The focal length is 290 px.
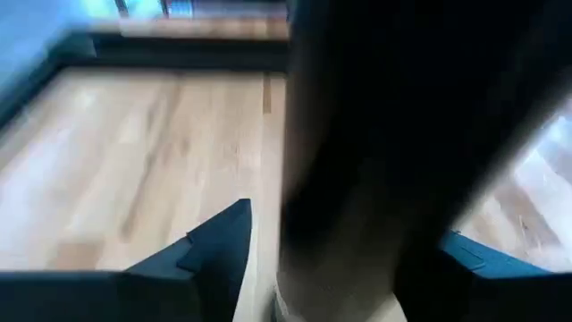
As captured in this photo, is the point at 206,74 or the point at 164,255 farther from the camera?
the point at 206,74

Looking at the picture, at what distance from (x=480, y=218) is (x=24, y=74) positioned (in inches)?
17.82

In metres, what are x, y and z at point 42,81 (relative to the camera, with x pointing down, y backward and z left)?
(-0.087, -0.305, 0.262)

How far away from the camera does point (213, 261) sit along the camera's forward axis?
65 mm

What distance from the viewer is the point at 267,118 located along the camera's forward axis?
285 mm

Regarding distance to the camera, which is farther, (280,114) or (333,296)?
(280,114)

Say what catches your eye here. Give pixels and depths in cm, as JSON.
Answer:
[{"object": "tube", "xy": [375, 161], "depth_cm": 5.9}]

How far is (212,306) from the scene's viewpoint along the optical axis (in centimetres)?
6.6

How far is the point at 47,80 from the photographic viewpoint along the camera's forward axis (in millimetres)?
309

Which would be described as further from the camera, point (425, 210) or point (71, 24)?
point (71, 24)

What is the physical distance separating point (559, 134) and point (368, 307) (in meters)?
0.334

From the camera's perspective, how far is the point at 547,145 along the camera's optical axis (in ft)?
0.935

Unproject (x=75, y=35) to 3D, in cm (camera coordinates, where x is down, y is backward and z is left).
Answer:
(-16.0, -35.9, 26.7)

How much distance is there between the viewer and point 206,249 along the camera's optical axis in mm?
66

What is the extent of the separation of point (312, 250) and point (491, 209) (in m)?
0.206

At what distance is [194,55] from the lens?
1.151 ft

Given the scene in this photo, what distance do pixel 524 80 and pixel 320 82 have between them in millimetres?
33

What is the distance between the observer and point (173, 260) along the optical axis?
0.061 metres
